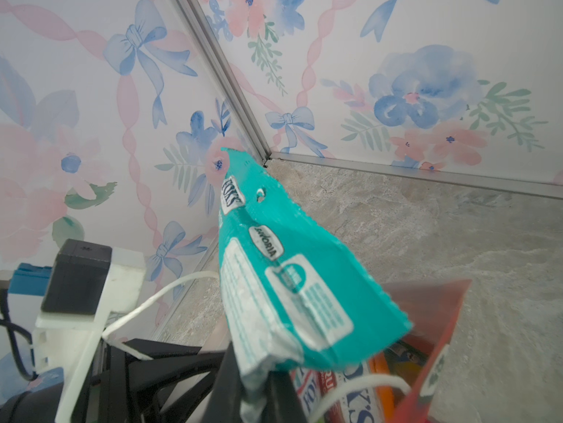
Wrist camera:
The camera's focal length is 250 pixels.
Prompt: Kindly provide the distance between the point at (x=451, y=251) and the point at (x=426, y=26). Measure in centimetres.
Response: 30.9

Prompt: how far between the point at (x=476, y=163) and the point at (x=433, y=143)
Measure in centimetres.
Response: 7.5

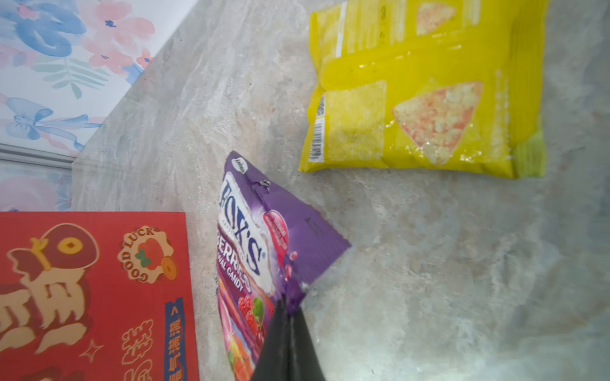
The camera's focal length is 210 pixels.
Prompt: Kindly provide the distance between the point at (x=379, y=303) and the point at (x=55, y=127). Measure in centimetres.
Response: 74.8

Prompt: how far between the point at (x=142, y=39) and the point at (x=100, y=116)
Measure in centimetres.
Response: 24.0

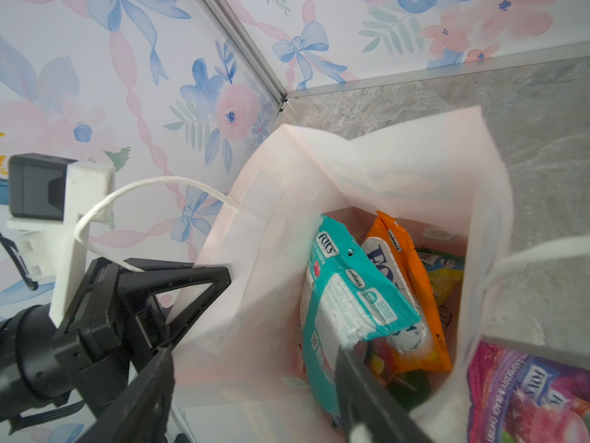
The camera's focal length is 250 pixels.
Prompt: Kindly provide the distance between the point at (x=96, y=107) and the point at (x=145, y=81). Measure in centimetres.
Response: 10.6

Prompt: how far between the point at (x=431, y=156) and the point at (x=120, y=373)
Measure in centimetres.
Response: 21.0

